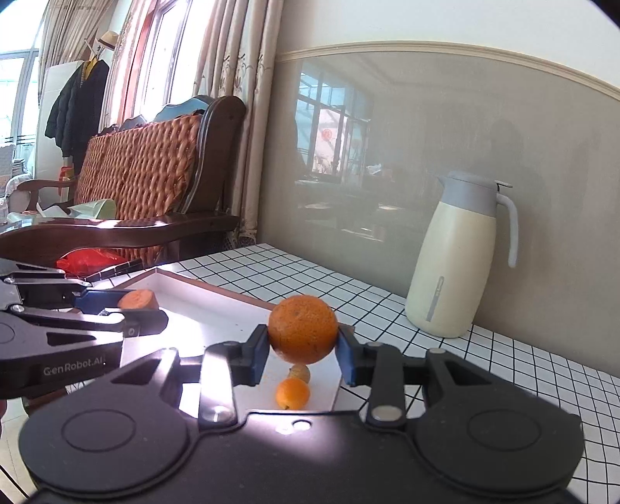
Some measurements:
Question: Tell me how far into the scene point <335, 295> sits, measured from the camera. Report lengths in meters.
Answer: 0.550m

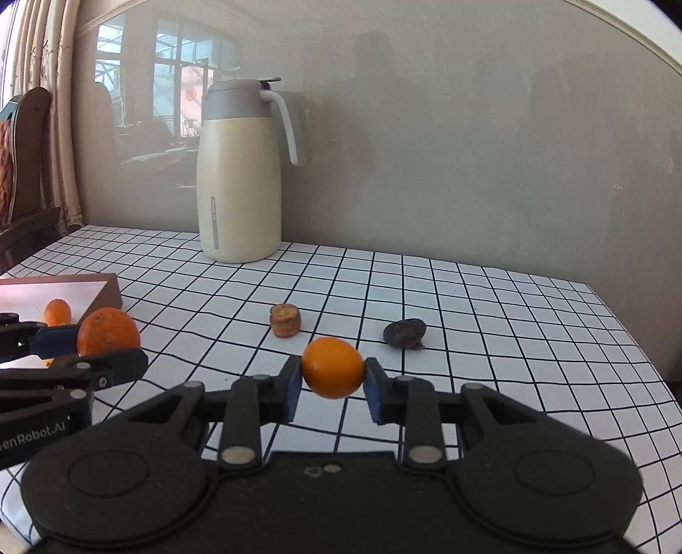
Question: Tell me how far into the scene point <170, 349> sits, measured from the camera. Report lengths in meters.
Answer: 0.288m

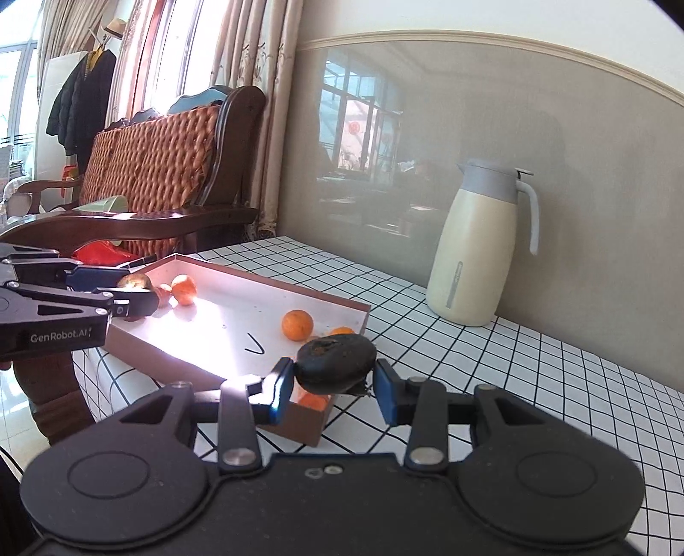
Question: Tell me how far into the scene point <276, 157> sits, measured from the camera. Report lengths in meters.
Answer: 0.786m

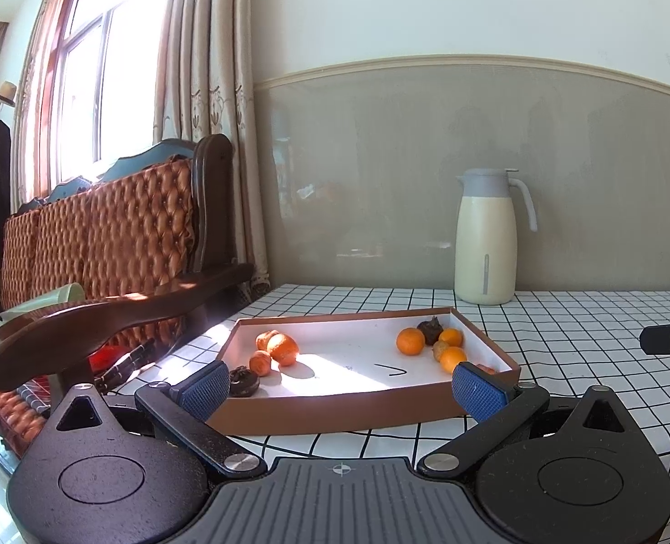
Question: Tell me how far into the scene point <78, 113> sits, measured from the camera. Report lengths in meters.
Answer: 1.285m

